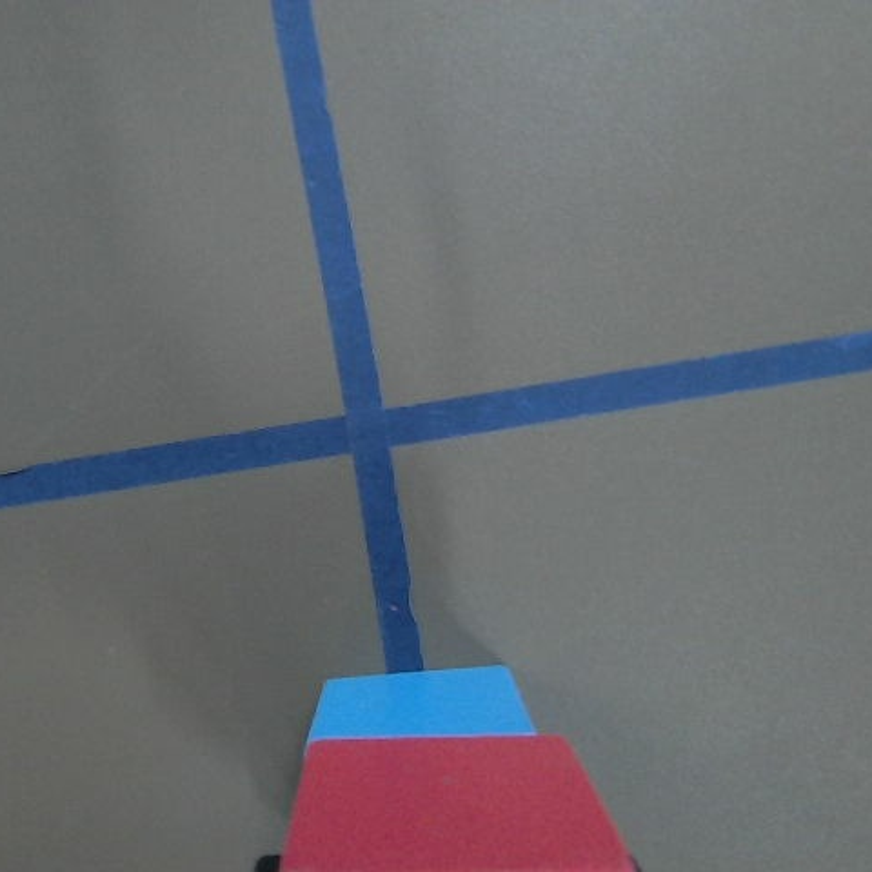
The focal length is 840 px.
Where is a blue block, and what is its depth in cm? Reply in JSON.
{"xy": [476, 700], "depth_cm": 19.7}
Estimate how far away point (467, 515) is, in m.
0.222
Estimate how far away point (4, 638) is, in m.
0.225
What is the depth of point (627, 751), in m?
0.223
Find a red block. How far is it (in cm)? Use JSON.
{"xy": [491, 803], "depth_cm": 13.9}
